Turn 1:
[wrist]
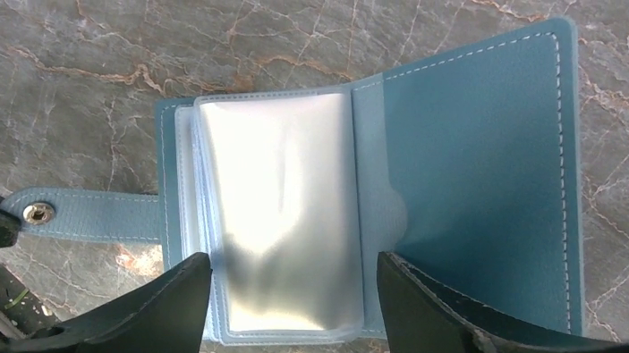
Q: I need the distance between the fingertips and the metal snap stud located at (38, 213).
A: 9.6 cm.
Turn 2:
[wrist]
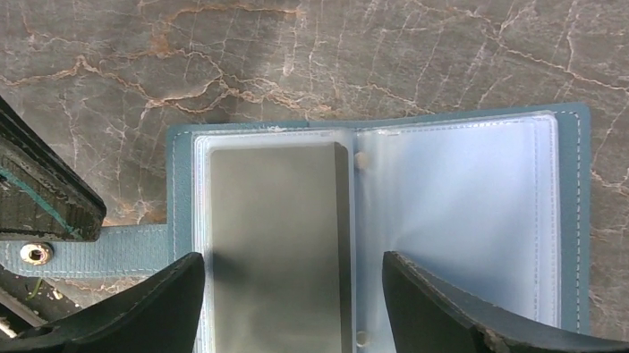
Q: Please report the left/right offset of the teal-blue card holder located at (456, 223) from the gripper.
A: Right: 6.1 cm.
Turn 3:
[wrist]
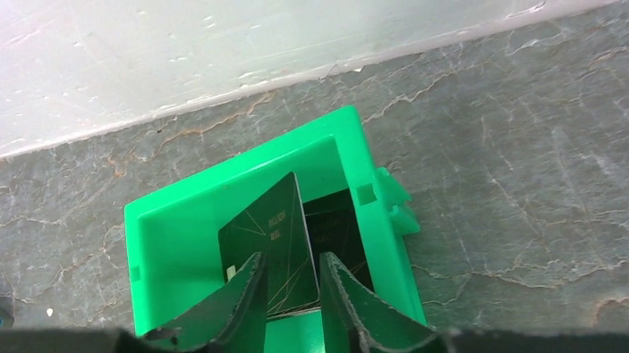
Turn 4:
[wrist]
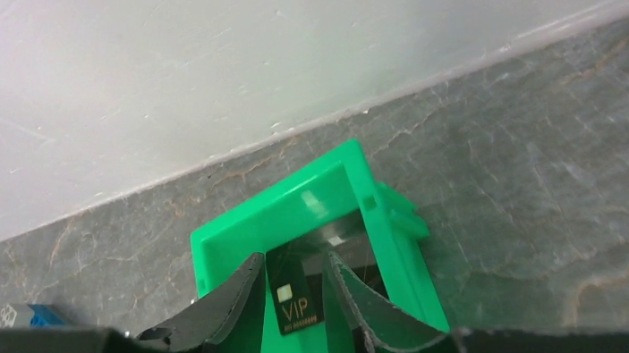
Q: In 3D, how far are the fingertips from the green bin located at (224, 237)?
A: 9.1 cm.
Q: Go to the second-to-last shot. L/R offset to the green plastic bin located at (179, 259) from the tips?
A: Left: 5.6 cm.
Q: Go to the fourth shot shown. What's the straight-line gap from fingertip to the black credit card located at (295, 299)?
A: 10.5 cm.
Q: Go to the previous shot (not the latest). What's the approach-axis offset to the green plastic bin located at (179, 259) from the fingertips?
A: 2.2 cm.
